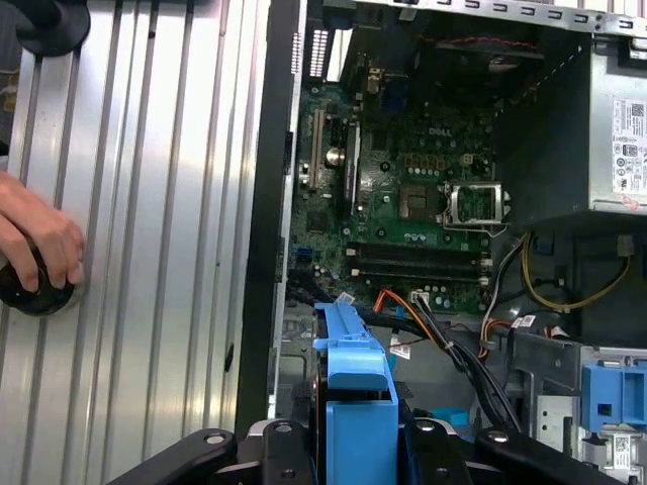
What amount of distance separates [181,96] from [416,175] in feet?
0.92

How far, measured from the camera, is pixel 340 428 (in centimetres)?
11.4

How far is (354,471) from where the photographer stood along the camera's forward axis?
0.11 metres

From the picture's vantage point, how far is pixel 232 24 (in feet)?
1.53

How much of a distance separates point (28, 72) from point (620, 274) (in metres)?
0.66

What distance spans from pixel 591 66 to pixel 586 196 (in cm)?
10.7

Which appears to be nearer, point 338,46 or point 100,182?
point 100,182

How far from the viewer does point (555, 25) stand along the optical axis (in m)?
0.30

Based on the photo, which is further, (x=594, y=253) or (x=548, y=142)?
(x=594, y=253)

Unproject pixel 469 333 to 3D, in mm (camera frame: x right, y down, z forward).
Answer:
(164, 96, 441)

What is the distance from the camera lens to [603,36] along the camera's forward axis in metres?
0.32

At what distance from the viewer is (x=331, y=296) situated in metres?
0.42

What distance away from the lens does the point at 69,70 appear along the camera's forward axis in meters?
0.45

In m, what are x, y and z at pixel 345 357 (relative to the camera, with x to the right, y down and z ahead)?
(0.007, 0.034, 0.124)

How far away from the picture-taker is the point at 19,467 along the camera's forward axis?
0.41 m

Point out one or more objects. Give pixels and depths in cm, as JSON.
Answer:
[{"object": "black knob", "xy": [22, 294], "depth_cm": 37.2}, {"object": "blue bracket", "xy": [359, 403], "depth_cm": 11.6}, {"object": "slatted table", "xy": [152, 201], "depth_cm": 44.3}]

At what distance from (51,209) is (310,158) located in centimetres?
27.7
